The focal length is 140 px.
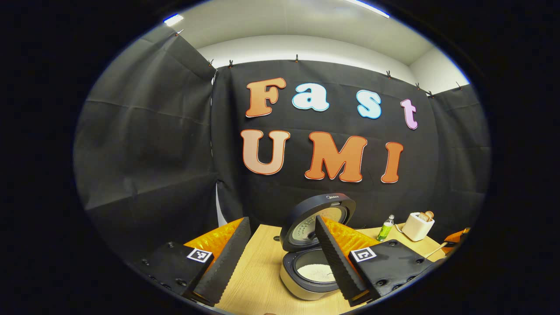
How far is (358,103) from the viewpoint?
753mm

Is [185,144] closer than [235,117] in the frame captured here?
Yes

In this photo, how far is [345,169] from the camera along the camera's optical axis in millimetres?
786

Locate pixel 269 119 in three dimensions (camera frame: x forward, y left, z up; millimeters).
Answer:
(859, 77, 297)

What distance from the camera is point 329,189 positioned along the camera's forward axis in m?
0.812

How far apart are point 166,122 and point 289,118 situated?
28.30 inches

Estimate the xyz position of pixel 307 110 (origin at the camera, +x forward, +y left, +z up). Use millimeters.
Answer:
(816, -163, 349)

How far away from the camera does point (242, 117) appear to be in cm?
89.7

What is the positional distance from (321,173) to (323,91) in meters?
0.608

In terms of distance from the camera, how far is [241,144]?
942 millimetres

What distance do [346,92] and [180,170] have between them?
116.0 cm

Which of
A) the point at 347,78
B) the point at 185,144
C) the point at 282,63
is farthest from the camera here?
the point at 282,63

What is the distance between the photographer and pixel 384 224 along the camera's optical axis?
54.4cm

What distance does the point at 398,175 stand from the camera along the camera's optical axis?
71.3 centimetres

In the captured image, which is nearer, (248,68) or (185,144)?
(185,144)

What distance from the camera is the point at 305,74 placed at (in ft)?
2.636

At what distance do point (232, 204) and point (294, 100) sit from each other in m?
0.972
